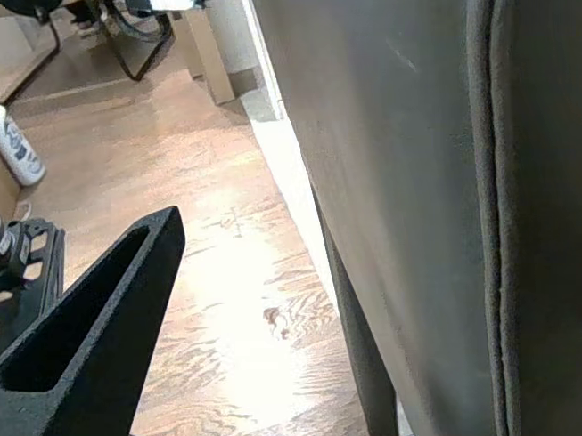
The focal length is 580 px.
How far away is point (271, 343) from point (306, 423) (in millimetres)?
182

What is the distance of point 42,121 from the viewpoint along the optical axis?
1892mm

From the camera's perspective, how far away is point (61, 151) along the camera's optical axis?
5.551 ft

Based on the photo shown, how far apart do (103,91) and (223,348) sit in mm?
1271

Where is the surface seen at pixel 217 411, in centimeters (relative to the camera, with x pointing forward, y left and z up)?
(91.9, 11.6, -31.1)

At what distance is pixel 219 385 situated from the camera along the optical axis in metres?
0.961

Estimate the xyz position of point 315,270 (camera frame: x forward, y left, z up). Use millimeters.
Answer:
(1131, -52, -105)

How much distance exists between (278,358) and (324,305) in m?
0.138

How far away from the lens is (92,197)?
146.3 centimetres

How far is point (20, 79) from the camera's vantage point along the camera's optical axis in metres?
2.208

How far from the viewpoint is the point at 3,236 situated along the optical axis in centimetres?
56.3

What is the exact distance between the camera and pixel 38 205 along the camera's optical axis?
1.483 m

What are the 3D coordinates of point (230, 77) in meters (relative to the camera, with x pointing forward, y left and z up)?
(1.735, 0.171, 0.409)

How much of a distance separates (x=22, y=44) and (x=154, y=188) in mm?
1356

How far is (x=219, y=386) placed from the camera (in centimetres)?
95.7

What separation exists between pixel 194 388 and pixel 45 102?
1388 millimetres

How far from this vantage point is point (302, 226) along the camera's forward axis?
1.242 meters

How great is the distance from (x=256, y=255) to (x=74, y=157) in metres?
0.734
